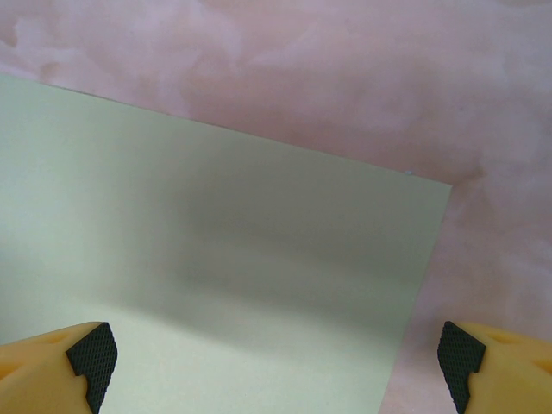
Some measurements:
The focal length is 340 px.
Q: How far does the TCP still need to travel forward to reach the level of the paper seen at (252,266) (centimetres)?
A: Estimated 2.0 cm.
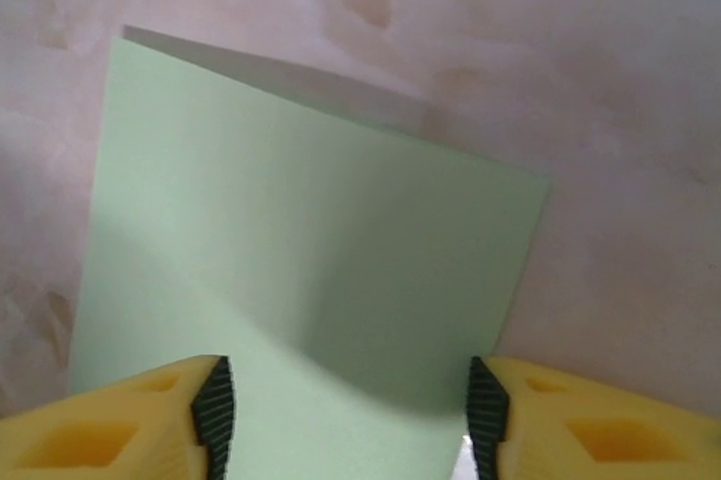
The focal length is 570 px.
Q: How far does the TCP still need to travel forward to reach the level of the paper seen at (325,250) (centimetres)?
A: Estimated 2.0 cm.
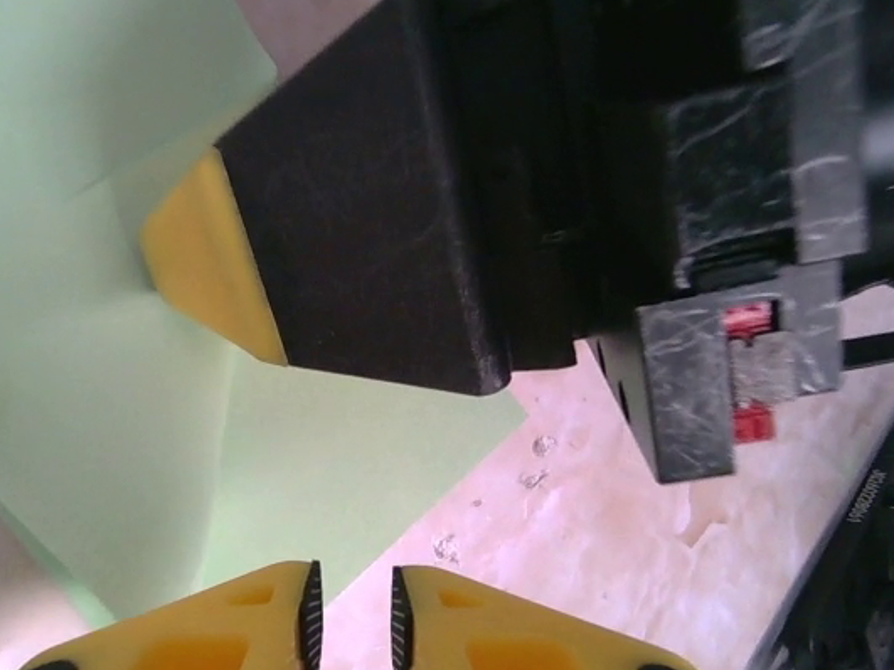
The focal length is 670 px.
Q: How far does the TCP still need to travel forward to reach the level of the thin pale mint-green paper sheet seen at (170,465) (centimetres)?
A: Estimated 4.1 cm.
